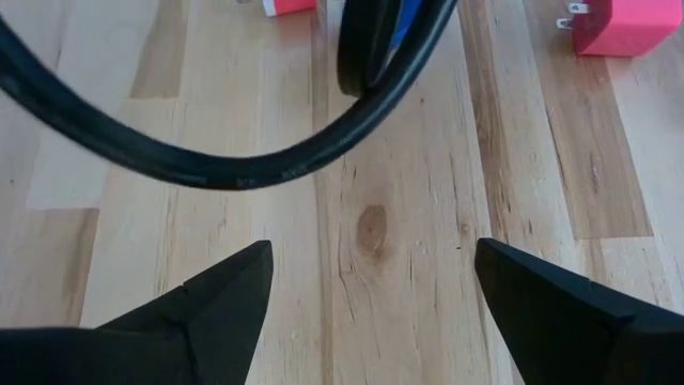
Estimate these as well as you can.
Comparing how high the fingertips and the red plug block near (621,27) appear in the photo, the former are lower.
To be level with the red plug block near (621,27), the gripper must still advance 11.8 centimeters.
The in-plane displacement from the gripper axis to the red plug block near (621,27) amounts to 14.3 centimeters right and 7.6 centimeters up.
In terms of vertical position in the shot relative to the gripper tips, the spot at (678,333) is further down.
